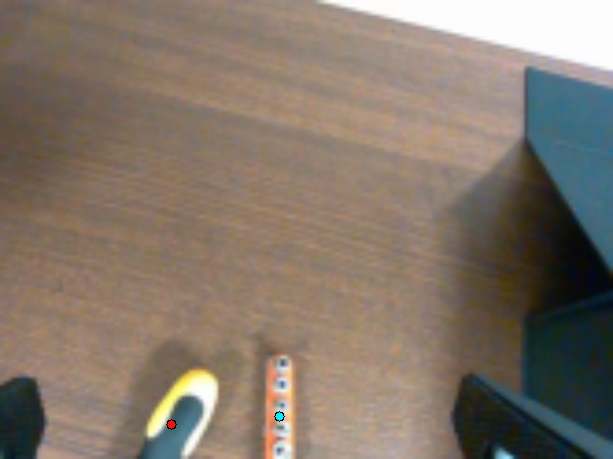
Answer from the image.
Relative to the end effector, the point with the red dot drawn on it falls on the left.
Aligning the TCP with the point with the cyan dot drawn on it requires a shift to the right.
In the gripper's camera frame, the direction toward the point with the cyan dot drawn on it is down.
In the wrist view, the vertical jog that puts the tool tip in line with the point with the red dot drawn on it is 12.8 cm down.
